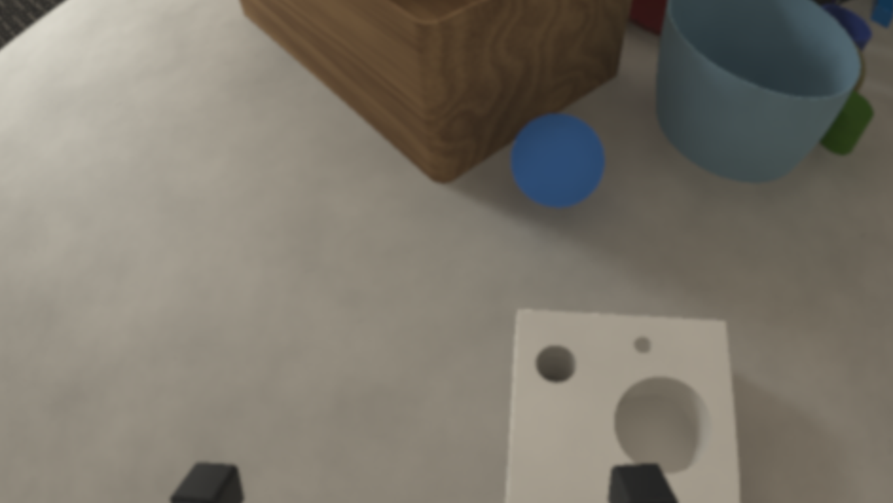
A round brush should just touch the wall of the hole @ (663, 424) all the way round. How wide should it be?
Approximately 4.7 centimeters
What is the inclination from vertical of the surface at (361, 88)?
Approximately 0°
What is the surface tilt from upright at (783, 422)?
Approximately 90°
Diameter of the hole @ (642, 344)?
Approximately 0.9 centimeters
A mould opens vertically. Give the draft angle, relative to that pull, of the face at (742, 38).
Approximately 7°
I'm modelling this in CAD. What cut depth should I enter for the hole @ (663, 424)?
Approximately 2.5 centimeters
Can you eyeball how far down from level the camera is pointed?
Approximately 56°
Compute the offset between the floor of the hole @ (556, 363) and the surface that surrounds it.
Approximately 3.8 centimeters
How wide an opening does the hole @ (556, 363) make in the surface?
Approximately 1.9 centimeters
